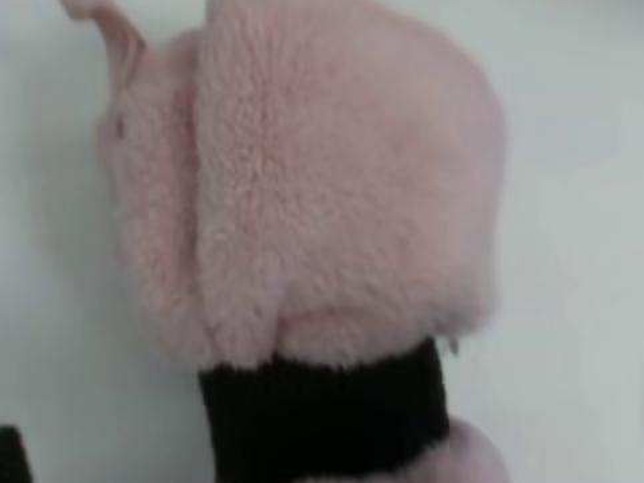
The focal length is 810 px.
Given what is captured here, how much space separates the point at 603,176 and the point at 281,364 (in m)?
0.122

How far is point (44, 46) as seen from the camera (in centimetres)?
23.1

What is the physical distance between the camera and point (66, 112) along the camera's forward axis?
0.229 m

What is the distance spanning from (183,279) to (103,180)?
8.3cm

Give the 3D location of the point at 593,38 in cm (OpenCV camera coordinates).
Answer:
(8.0, -6.0, 23.4)

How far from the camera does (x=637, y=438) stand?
222 millimetres

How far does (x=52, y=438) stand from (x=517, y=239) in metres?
0.135

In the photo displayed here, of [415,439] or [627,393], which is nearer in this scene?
[415,439]

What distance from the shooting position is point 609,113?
23.2 cm

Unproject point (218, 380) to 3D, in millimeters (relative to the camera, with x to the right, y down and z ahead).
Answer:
(-20, 27, 160)

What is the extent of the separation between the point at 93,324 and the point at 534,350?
120mm

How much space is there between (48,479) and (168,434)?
3.2cm

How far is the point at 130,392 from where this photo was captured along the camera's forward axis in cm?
22.1

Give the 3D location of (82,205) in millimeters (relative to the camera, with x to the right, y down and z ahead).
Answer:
(-65, -10, 227)

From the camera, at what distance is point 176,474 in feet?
0.718

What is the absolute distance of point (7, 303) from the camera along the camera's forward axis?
22.4 cm

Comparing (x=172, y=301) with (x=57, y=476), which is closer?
(x=172, y=301)

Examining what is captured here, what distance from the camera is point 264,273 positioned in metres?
0.148

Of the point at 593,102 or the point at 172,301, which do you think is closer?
the point at 172,301

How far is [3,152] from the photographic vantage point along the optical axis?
22.8 centimetres

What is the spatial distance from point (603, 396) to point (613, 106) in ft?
0.270
